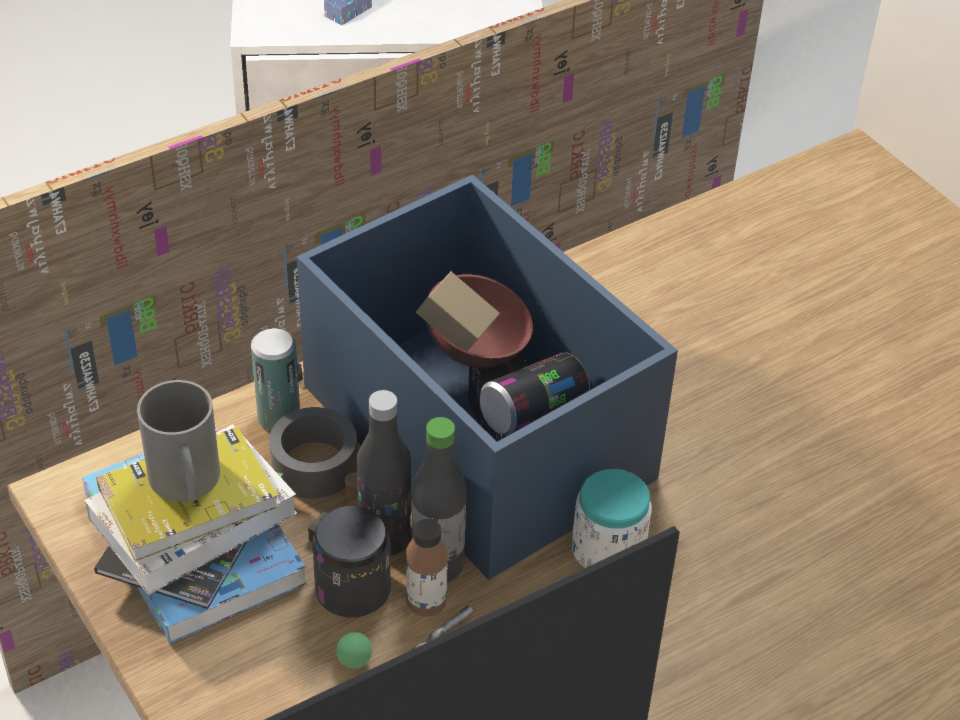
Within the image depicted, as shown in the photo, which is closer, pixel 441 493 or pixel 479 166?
pixel 441 493

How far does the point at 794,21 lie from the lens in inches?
163.67

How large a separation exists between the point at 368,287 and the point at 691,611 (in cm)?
55.9

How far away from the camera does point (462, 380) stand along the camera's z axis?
223.5cm

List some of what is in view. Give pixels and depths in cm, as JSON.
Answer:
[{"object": "bottle", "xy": [386, 471], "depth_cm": 193.5}, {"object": "jar", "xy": [610, 515], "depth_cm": 195.9}]

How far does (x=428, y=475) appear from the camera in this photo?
1.901 metres

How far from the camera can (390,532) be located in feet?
6.583

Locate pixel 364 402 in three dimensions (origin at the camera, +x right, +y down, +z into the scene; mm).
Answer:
(-137, 50, 2088)

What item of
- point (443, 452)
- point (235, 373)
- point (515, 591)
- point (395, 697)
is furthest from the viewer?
point (235, 373)

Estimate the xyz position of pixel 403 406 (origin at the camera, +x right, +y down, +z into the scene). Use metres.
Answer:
(-0.087, 0.053, 2.002)

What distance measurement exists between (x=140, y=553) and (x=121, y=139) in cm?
201.1

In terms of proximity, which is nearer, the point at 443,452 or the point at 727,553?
the point at 443,452

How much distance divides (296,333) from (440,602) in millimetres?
758

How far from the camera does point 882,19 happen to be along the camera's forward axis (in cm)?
249.7

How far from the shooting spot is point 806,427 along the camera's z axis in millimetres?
2199

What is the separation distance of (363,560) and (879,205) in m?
1.018

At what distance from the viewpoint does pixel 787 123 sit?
387.9 centimetres

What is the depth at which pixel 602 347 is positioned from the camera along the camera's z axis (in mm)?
2086
